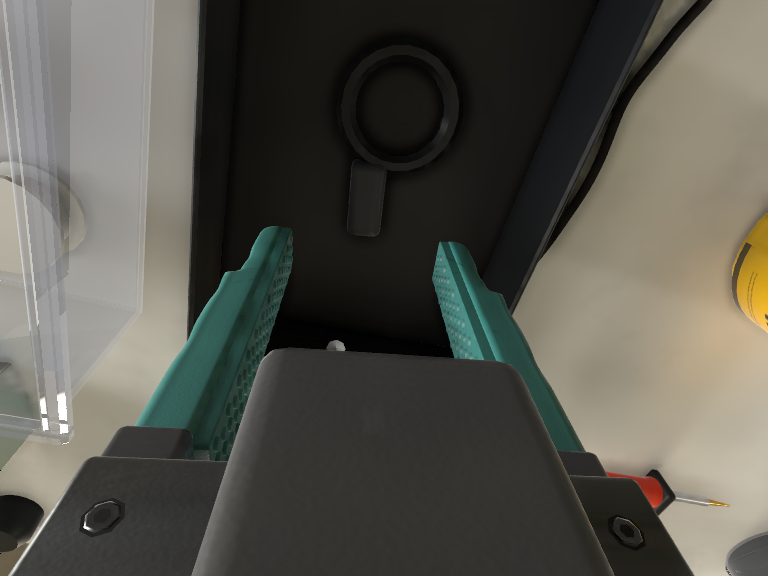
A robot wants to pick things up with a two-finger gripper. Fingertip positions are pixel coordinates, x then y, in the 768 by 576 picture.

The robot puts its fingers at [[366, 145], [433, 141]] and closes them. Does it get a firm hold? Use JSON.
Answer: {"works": false, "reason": "too_narrow"}

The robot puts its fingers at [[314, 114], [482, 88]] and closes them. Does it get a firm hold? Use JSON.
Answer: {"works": true}

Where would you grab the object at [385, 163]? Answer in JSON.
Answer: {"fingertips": [[318, 148], [480, 138]]}

